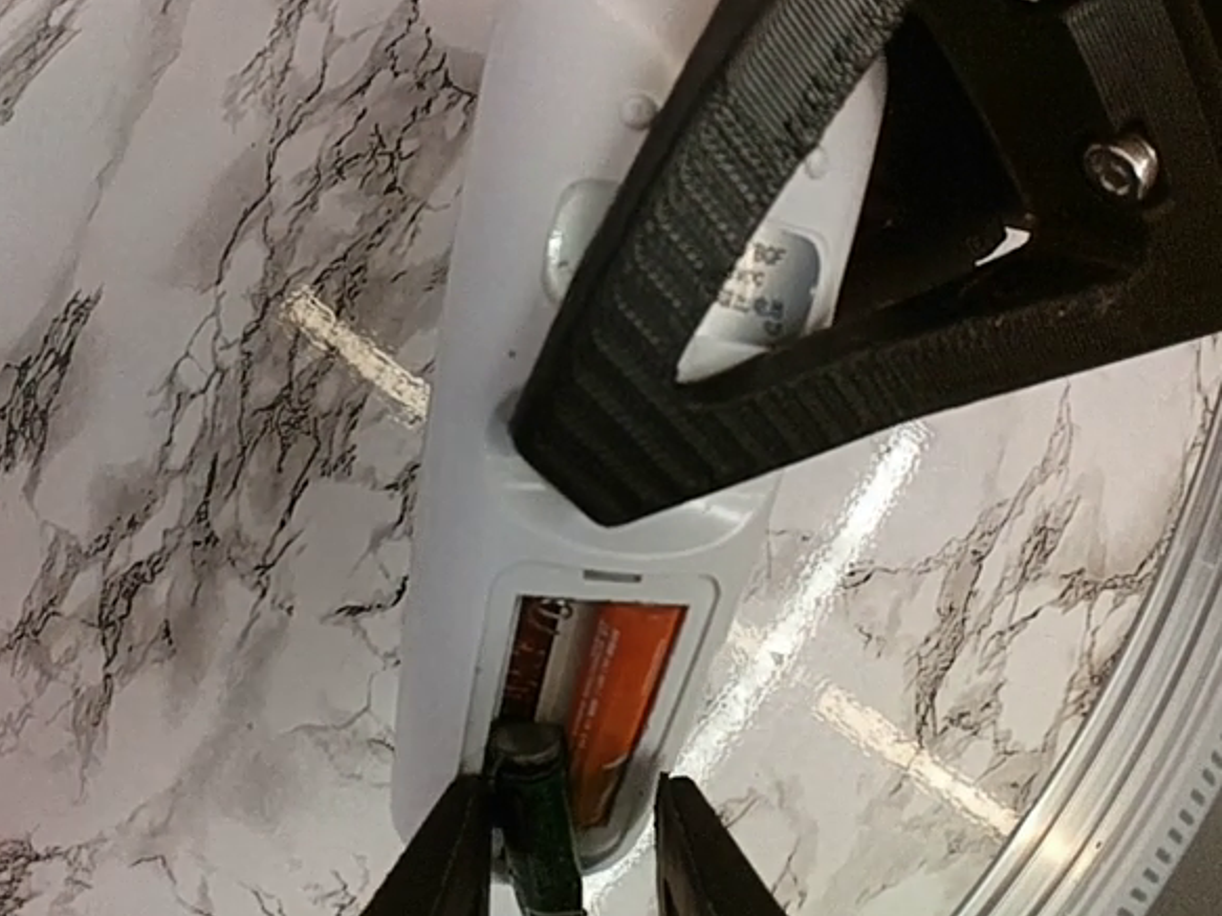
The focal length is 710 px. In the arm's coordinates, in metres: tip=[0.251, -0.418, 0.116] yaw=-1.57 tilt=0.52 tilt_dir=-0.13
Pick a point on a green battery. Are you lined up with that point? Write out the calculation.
Green battery: at (531, 774)
Where the gripper would land: (571, 810)
Error right in the image ≈ -0.005 m
Error up in the image ≈ 0.008 m
Image right, in the arm's axes = (cos(yaw), sin(yaw)) = (cos(-1.57), sin(-1.57)) = (0.001, -1.000)
Image up, in the arm's axes = (-sin(yaw), cos(yaw)) = (1.000, 0.001)
Move = error right × image right + error up × image up = -0.005 × (0.001, -1.000) + 0.008 × (1.000, 0.001) = (0.008, 0.005) m
Target = tip + move = (0.251, -0.418) + (0.008, 0.005) = (0.259, -0.413) m
Distance to move = √(0.008² + 0.005²) = 0.009 m
Lined up (within 0.02 m)? 0.009 < 0.02, so yes
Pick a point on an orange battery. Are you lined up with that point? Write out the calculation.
Orange battery: at (631, 638)
Where the gripper would land: (571, 810)
Error right in the image ≈ 0.007 m
Error up in the image ≈ 0.028 m
Image right, in the arm's axes = (cos(yaw), sin(yaw)) = (cos(-1.57), sin(-1.57)) = (0.001, -1.000)
Image up, in the arm's axes = (-sin(yaw), cos(yaw)) = (1.000, 0.001)
Move = error right × image right + error up × image up = 0.007 × (0.001, -1.000) + 0.028 × (1.000, 0.001) = (0.028, -0.007) m
Target = tip + move = (0.251, -0.418) + (0.028, -0.007) = (0.279, -0.425) m
Distance to move = √(0.028² + (-0.007)²) = 0.029 m
Lined up (within 0.02 m)? 0.029 ≥ 0.02, so no
